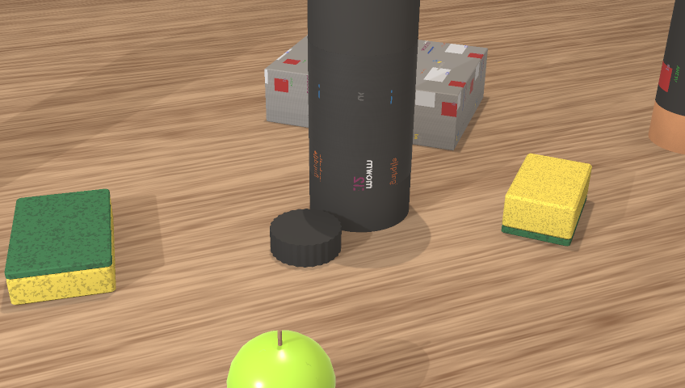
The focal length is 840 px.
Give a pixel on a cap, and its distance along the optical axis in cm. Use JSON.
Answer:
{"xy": [305, 238], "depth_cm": 65.8}

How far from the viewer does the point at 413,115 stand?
0.688 m

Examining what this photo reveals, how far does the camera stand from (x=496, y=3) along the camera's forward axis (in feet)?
4.279

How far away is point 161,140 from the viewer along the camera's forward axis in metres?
0.860

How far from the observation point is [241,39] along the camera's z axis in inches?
45.03

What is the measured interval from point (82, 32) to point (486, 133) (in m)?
0.605

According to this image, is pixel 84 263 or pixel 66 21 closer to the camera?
pixel 84 263

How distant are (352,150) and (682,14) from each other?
36.5cm

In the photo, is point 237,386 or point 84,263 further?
point 84,263

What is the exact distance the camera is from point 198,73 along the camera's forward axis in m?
1.029

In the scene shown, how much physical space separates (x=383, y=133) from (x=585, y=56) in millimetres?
533

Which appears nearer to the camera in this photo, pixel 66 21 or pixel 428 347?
pixel 428 347

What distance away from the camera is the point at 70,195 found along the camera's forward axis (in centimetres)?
69.7

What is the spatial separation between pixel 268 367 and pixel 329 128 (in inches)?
9.83

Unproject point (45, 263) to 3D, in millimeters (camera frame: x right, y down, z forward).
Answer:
(-215, 51, 607)

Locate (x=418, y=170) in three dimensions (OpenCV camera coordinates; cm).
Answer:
(7.2, -2.2, 80.4)

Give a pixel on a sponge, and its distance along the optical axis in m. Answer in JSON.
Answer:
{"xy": [61, 247], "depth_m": 0.626}

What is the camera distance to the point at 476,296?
62.6 cm

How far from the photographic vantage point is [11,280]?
0.600 m
